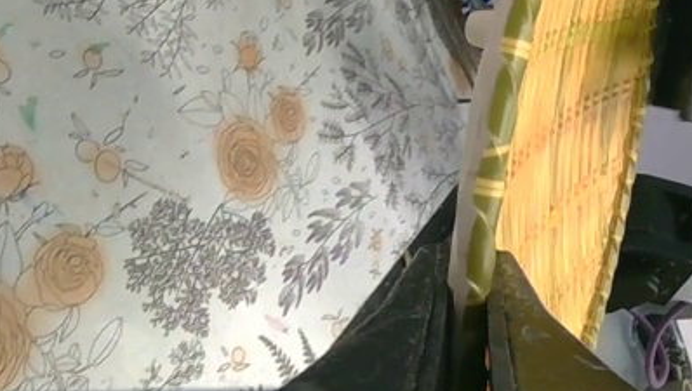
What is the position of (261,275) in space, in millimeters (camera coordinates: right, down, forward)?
(-38, 37, 367)

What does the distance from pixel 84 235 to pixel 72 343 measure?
0.127ft

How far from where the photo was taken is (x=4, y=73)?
279 millimetres

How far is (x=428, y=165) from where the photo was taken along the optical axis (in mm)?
511

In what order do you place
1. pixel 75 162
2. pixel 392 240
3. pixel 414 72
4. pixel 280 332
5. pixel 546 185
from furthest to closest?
pixel 414 72
pixel 392 240
pixel 280 332
pixel 75 162
pixel 546 185

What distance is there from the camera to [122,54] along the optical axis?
32.0cm

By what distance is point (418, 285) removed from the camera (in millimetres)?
116

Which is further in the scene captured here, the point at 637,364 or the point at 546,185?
the point at 637,364

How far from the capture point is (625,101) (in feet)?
0.775

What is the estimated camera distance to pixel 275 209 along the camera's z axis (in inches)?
15.01

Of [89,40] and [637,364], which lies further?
[637,364]

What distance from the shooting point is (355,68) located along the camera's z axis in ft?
1.495

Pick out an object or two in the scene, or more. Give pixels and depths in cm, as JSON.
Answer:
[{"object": "plate", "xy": [574, 59], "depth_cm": 19.0}]

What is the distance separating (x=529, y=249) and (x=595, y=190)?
0.052m

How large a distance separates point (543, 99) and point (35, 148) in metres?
0.189

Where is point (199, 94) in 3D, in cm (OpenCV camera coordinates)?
(-6.4, -4.6, 35.0)

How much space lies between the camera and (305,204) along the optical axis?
1.312 feet

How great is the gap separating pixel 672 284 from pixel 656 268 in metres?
0.021
